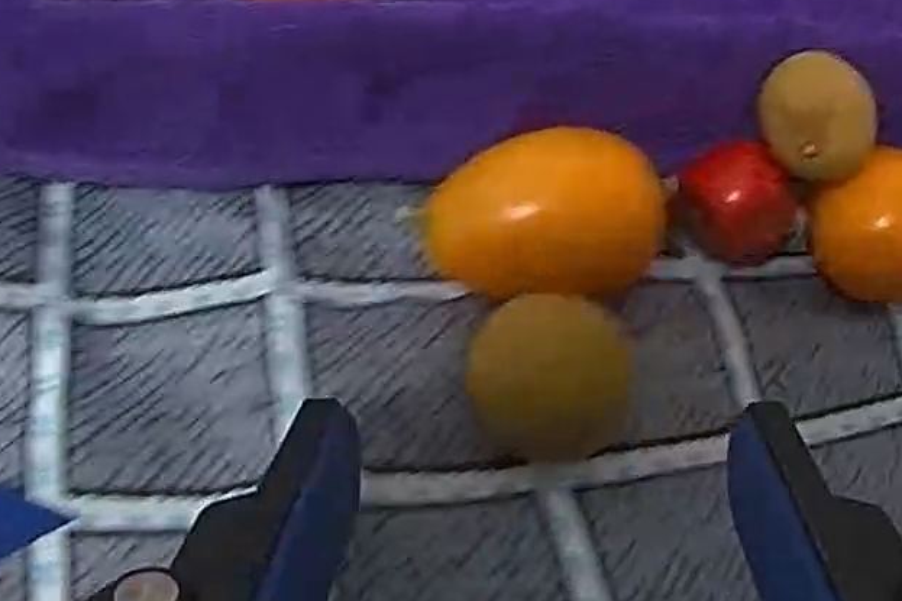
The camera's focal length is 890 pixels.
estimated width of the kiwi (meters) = 0.026
